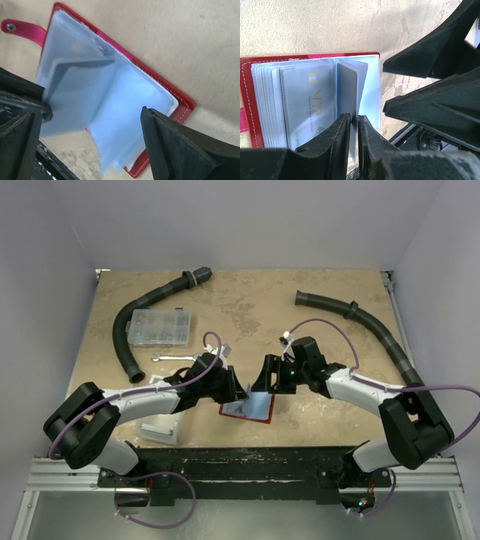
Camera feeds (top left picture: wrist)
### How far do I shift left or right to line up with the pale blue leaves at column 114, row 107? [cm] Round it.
2 cm to the right, more or less.

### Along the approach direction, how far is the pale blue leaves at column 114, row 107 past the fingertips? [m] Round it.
0.04 m in the pointing direction.

